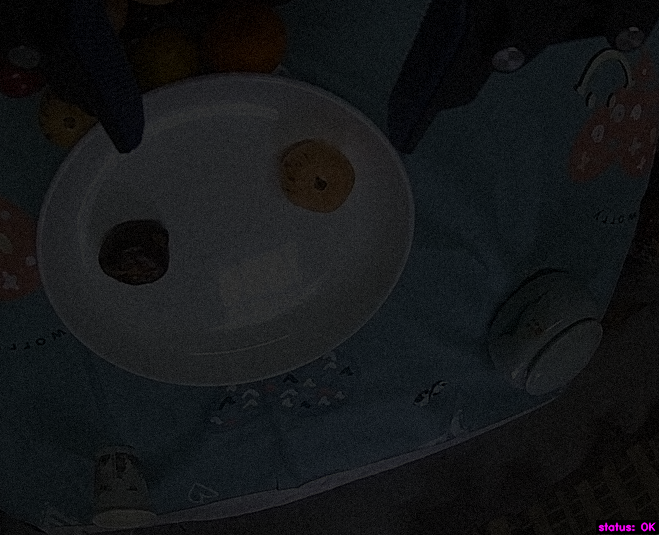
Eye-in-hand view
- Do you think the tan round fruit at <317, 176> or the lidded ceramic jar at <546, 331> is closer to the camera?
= tan round fruit
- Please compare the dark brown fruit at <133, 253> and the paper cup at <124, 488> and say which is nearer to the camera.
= dark brown fruit
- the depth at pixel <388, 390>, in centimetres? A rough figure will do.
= 49
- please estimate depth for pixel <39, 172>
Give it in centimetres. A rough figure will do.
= 24
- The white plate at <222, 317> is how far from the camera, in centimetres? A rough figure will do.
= 35
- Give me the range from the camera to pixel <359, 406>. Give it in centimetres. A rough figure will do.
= 49
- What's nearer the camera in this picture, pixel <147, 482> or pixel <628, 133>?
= pixel <628, 133>
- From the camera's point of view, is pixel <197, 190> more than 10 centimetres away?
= yes
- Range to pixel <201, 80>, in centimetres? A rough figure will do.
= 21
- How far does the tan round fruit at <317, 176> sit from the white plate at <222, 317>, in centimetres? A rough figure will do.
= 15
